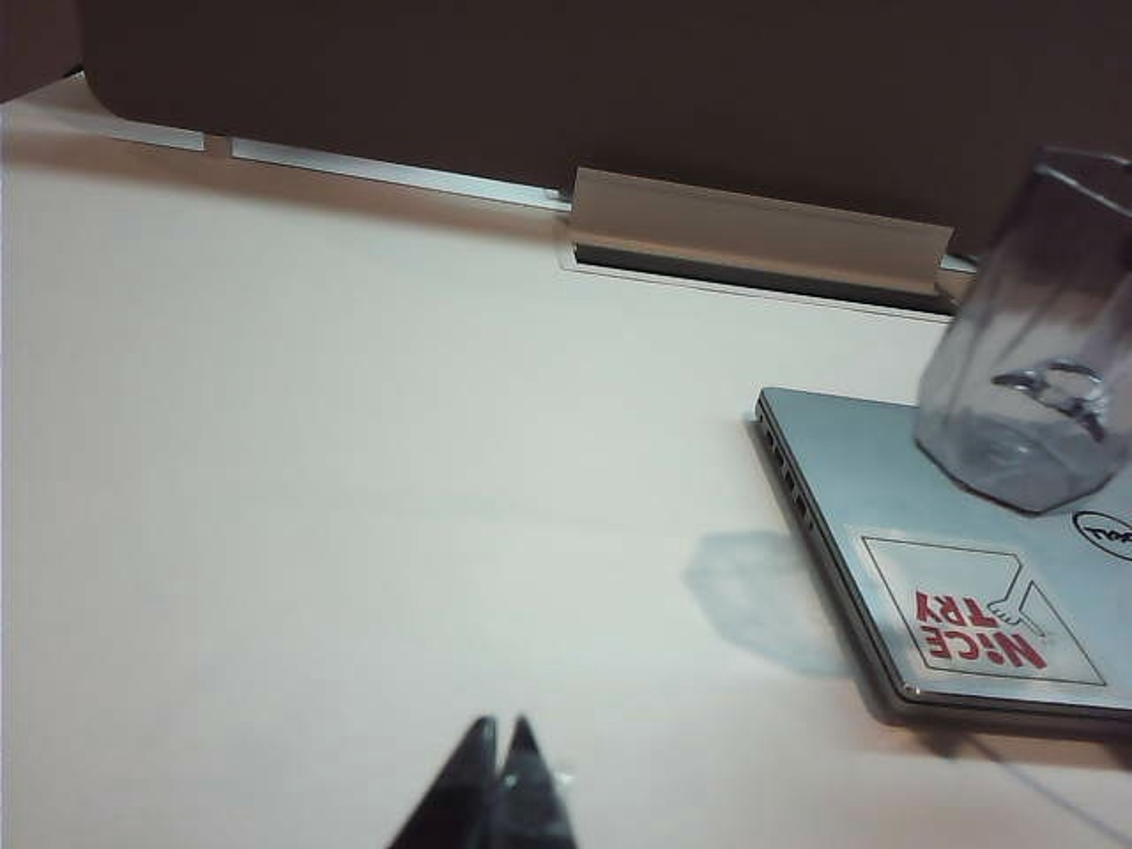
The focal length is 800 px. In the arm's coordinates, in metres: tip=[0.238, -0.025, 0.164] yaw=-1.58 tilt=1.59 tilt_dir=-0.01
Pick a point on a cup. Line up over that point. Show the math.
Cup: pixel (1035, 354)
Spot straight below the gripper: below the picture
Gap right in the picture ≈ 0.148 m
Gap up in the picture ≈ 0.162 m
Picture right, in the arm's axes = (cos(yaw), sin(yaw)) = (cos(-1.58), sin(-1.58)) = (-0.009, -1.000)
Picture up, in the arm's axes = (-sin(yaw), cos(yaw)) = (1.000, -0.009)
Move = gap right * picture right + gap up * picture up = 0.148 * (-0.009, -1.000) + 0.162 * (1.000, -0.009) = (0.161, -0.149) m
New position = tip + move = (0.238, -0.025) + (0.161, -0.149) = (0.399, -0.174) m
Length of the move = sqrt(0.161^2 + (-0.149)^2) = 0.219 m
Lined up before the move (within 0.02 m)? 0.219 >= 0.02, so no
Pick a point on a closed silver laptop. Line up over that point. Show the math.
Closed silver laptop: pixel (832, 515)
Spot straight below the gripper: below the picture
Gap right in the picture ≈ 0.145 m
Gap up in the picture ≈ 0.248 m
Picture right, in the arm's axes = (cos(yaw), sin(yaw)) = (cos(-1.58), sin(-1.58)) = (-0.009, -1.000)
Picture up, in the arm's axes = (-sin(yaw), cos(yaw)) = (1.000, -0.009)
Move = gap right * picture right + gap up * picture up = 0.145 * (-0.009, -1.000) + 0.248 * (1.000, -0.009) = (0.247, -0.147) m
New position = tip + move = (0.238, -0.025) + (0.247, -0.147) = (0.485, -0.172) m
Length of the move = sqrt(0.247^2 + (-0.147)^2) = 0.287 m
Lined up before the move (within 0.02 m)? 0.287 >= 0.02, so no
